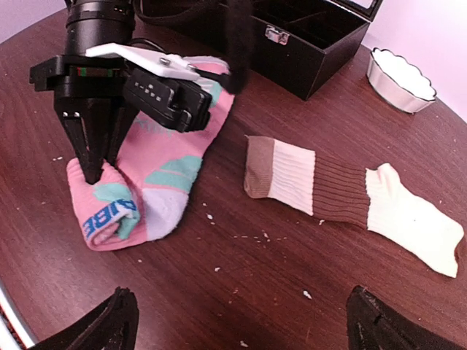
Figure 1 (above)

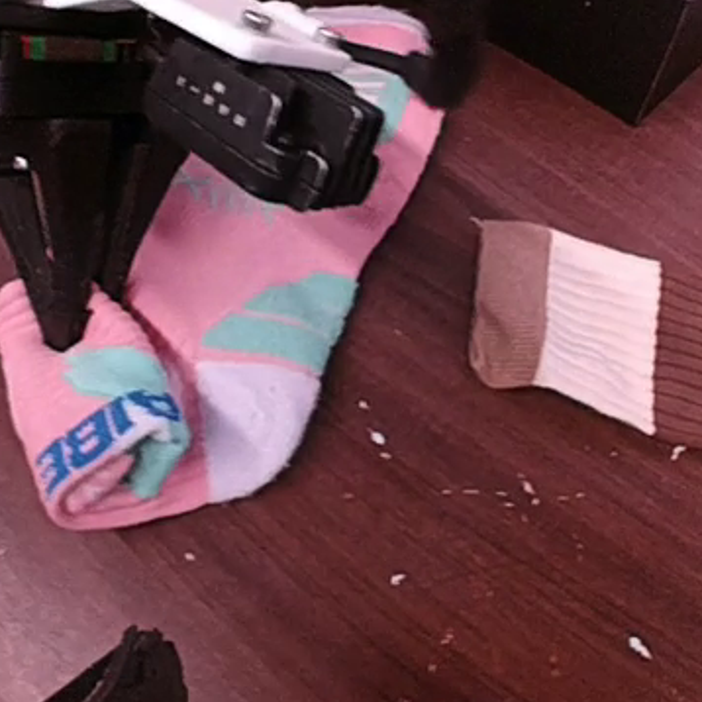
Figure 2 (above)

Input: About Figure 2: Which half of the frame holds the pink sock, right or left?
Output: left
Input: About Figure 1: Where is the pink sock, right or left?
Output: left
